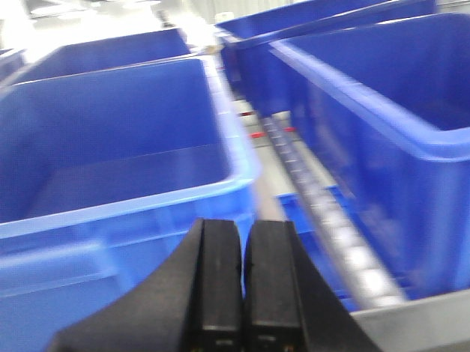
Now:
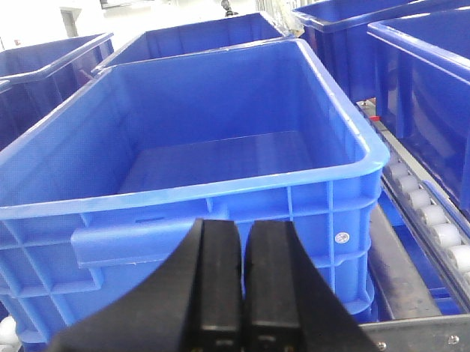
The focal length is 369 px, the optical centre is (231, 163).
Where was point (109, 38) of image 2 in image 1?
[20, 54]
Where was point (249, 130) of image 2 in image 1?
[167, 145]
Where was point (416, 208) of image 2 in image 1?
[319, 214]
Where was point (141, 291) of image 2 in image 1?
on the gripper
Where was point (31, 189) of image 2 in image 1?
out of view
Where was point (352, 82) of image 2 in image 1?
[268, 95]
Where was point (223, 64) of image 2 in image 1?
[136, 81]
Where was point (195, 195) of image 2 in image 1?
[64, 222]
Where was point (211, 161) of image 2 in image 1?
[127, 178]
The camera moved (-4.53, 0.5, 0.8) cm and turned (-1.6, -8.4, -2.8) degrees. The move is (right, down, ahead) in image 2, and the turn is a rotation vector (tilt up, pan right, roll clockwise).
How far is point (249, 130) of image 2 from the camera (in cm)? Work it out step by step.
Same point in image 1: (167, 145)
Lens distortion: small
Corrected for the turn = (167, 145) rotated by (1.6, 8.4, 2.8) degrees = (223, 133)
Parallax in x = 223 - 249 = -26 px
Pixels from centre = 223 - 231 = -8 px
Depth = (focal length · move right - pixels from centre · move ahead) / parallax = (369 · (-4.53) - (-8) · 0.8) / (-26) = (-1671.57 - (-6.4)) / (-26) = -1665.17 / (-26) = 64.0 cm
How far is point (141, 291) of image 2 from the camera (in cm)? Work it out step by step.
Same point in image 1: it moves with the camera, so can't triangulate
Depth ≈ 7.9 cm
